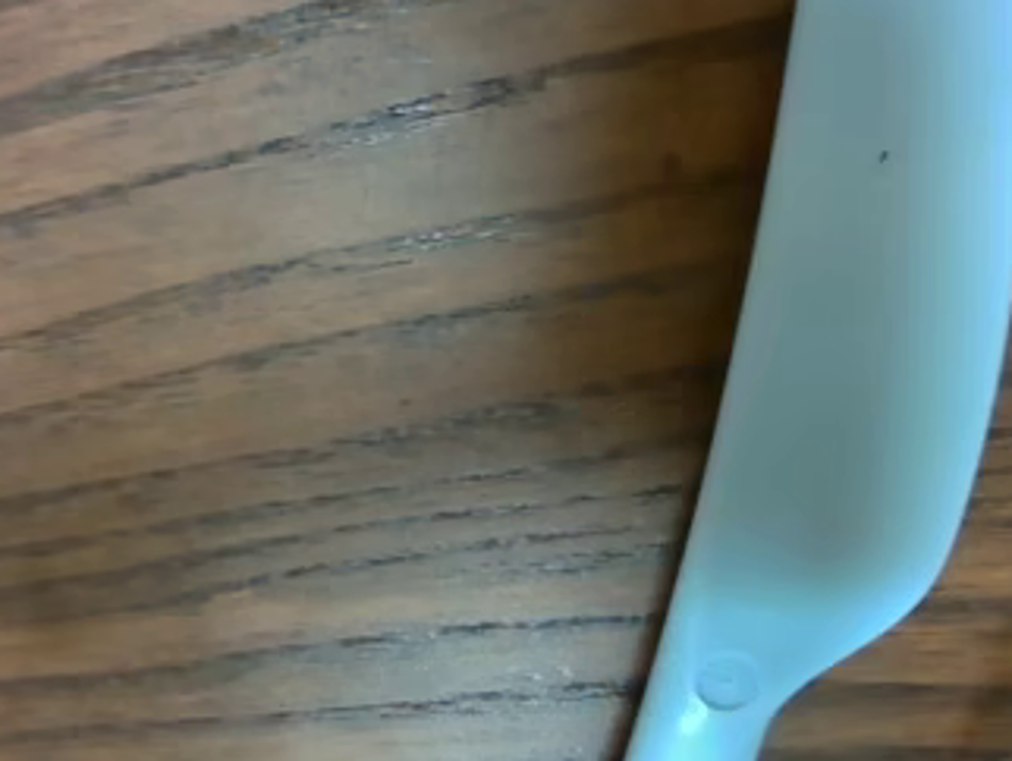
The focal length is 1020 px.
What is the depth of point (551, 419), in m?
0.095
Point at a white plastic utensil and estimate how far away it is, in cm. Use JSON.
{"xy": [862, 385], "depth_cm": 8.8}
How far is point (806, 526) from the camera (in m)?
0.094
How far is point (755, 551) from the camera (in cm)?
9.5
